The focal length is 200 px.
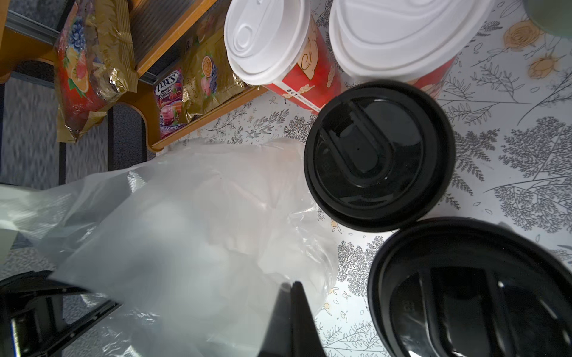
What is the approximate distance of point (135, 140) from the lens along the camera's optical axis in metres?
0.629

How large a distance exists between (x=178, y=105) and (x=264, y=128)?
10.19 inches

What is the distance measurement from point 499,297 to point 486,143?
21.1 cm

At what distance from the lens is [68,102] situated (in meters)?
0.368

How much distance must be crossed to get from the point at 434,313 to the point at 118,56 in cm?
47.9

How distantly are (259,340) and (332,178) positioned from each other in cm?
13.4

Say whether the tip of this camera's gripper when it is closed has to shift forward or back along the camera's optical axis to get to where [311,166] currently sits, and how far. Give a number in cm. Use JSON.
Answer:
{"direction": "forward", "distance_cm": 4.1}

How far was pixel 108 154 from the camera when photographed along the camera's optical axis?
1.856ft

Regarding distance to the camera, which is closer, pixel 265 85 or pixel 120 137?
pixel 265 85

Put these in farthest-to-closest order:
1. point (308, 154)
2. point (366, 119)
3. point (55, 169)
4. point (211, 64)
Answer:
point (55, 169), point (211, 64), point (308, 154), point (366, 119)

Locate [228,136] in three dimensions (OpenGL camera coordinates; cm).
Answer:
(-13.4, 9.1, -44.6)

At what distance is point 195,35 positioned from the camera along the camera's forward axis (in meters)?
0.428

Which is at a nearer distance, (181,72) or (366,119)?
(366,119)

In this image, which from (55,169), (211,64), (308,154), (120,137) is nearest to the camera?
(308,154)

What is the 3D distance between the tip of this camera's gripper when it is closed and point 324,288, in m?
0.239

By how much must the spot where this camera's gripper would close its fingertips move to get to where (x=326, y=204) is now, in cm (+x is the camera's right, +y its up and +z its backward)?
(2.5, 3.6, -3.9)

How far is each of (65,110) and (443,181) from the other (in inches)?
23.38

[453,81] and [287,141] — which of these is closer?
[453,81]

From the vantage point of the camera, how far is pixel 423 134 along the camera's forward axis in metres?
0.104

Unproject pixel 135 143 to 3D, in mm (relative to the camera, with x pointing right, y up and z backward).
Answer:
(-481, 107, -628)

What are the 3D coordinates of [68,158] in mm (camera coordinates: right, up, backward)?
(-551, 51, -498)

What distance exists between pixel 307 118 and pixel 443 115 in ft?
0.834

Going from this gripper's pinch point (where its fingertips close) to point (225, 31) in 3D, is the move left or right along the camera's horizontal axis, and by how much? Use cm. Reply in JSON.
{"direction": "left", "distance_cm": 6.1}

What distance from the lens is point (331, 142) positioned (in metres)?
0.126

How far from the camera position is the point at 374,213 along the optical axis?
115 millimetres

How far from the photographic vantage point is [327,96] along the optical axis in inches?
10.10

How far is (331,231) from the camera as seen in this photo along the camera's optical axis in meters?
0.312
